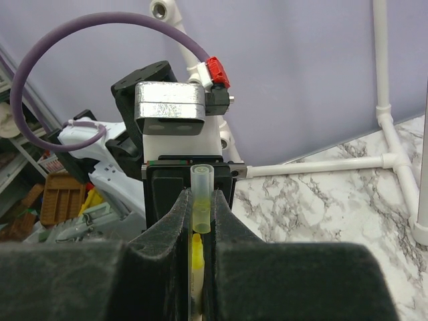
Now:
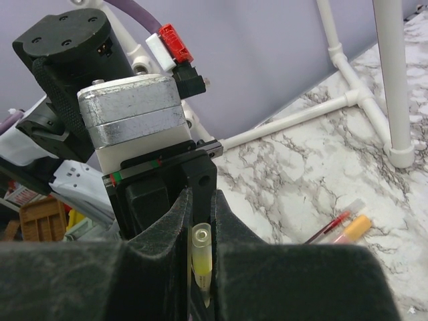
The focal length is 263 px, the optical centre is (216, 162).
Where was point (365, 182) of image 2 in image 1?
[381, 247]
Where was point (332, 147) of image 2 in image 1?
[356, 203]
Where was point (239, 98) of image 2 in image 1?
[277, 131]
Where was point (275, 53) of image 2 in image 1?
[323, 98]
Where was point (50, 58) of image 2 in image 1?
moved
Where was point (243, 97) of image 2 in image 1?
[281, 132]
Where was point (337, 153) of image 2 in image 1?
[360, 211]
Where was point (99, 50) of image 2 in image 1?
moved
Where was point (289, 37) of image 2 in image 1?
[340, 86]
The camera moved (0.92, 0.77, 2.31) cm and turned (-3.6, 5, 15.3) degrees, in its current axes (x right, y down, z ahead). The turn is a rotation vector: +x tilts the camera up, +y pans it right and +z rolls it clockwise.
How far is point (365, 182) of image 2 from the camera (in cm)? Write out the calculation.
Match in image 1: (381, 247)
Lens distortion: small
Corrected for the turn = (381, 247) rotated by (3.6, -5, -15.3) degrees = (362, 185)
Parallax in x = 362 - 365 = -3 px, too small to triangulate
Estimated depth ≈ 43.1 cm
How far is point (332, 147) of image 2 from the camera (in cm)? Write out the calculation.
Match in image 1: (356, 203)
Lens distortion: small
Corrected for the turn = (356, 203) rotated by (3.6, -5, -15.3) degrees = (331, 151)
Parallax in y = 151 - 147 = 4 px, too small to triangulate
Estimated depth ≈ 50.5 cm
